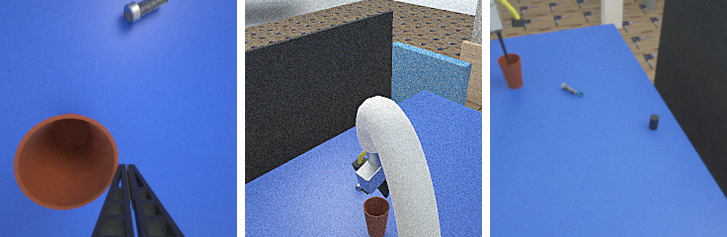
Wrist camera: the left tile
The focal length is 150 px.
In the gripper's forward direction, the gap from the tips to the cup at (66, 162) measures 5.8 cm.
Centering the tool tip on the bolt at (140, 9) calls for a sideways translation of 2.5 cm right.
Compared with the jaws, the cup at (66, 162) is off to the left.
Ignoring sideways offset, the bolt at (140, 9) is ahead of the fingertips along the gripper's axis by 12.2 cm.
